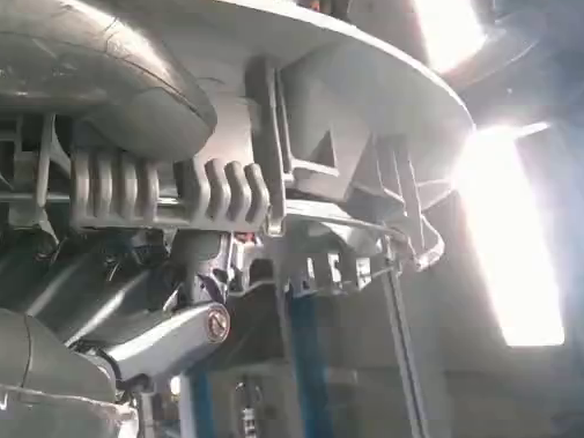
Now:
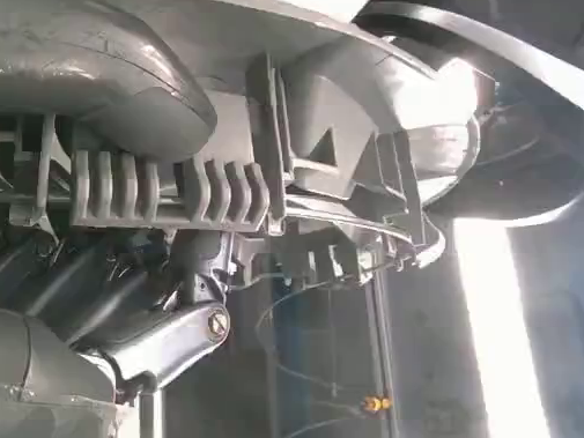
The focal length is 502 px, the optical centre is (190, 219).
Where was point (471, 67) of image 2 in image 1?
out of view
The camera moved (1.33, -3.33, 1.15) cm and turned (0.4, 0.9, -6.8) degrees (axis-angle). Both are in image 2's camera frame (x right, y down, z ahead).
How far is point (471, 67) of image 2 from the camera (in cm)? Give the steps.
In image 1: out of view, so can't triangulate
Depth by eye ≈ 26.5 cm
